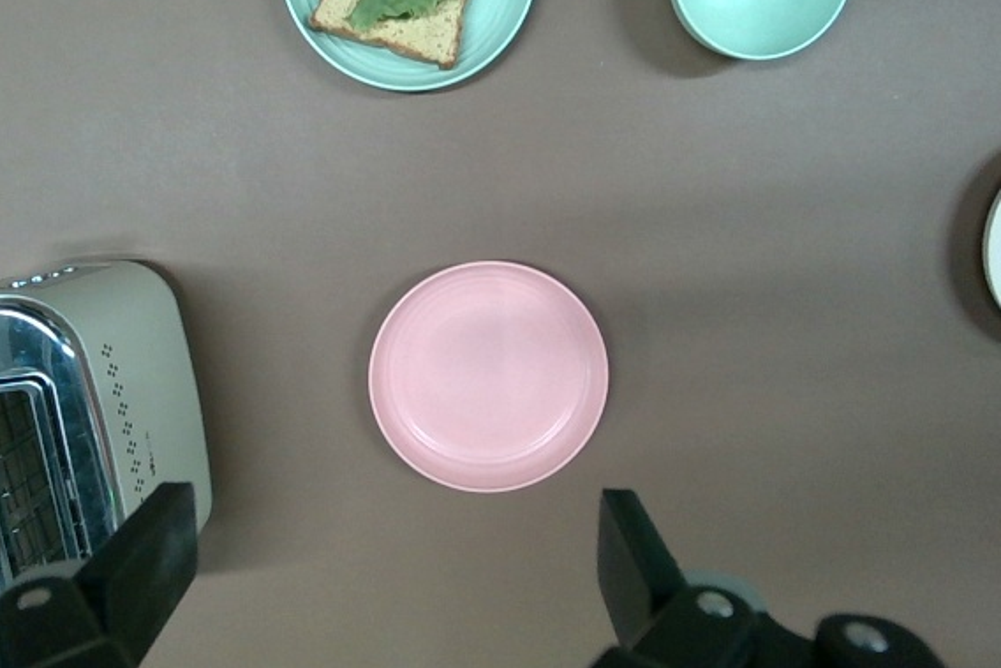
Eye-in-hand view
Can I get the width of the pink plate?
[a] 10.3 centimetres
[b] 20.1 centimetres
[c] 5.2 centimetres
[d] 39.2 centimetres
[b] 20.1 centimetres
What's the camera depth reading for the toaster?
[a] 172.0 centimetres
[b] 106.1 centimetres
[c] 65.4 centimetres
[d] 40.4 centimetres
[d] 40.4 centimetres
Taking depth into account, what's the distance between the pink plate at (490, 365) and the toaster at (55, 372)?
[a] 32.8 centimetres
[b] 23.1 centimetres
[a] 32.8 centimetres
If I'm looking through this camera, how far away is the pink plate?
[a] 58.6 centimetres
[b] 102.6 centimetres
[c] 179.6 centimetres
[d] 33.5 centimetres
[a] 58.6 centimetres
